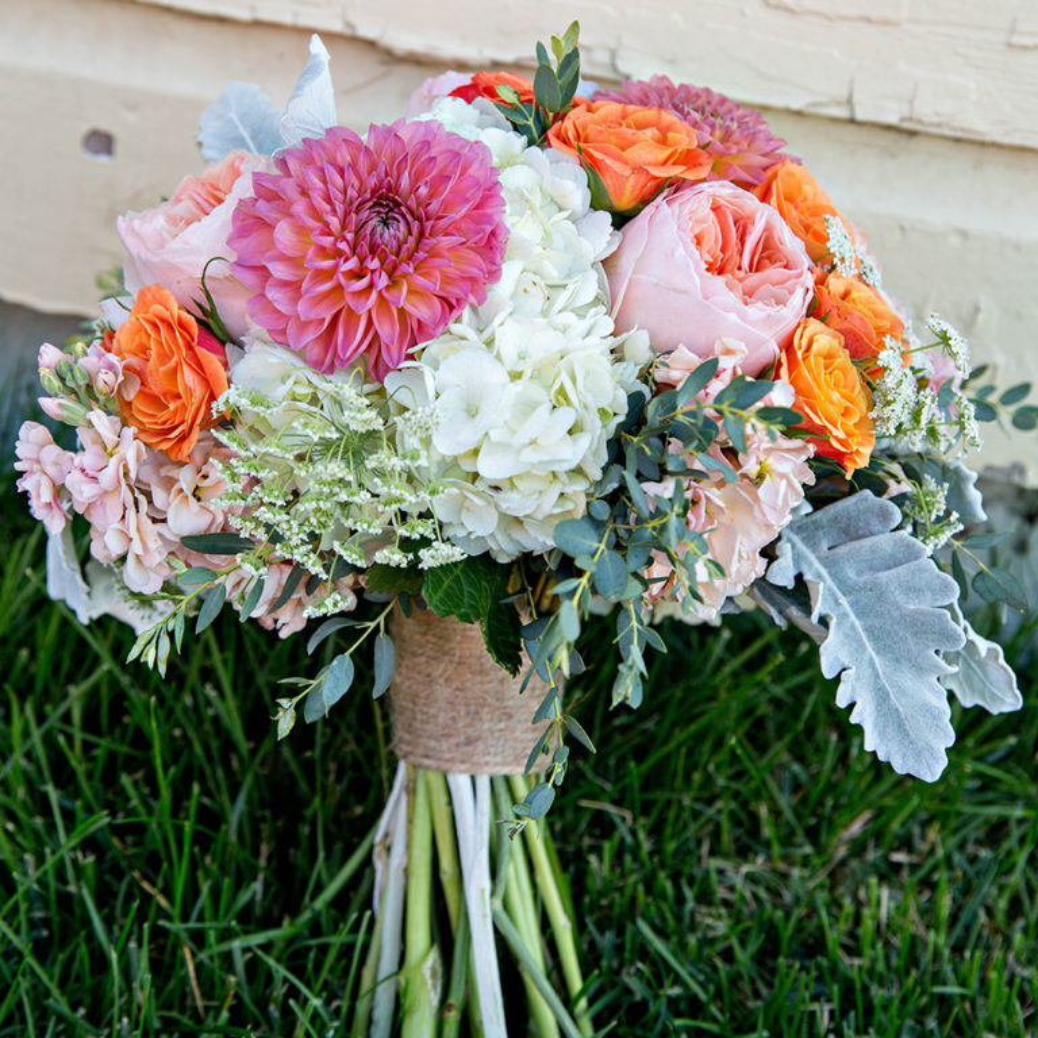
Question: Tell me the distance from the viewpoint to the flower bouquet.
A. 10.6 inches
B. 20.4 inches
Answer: B

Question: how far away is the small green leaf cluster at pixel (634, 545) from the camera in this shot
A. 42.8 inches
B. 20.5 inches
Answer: B

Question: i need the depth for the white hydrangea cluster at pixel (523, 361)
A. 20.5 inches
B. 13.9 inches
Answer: A

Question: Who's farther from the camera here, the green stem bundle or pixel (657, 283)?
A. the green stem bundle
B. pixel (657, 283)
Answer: A

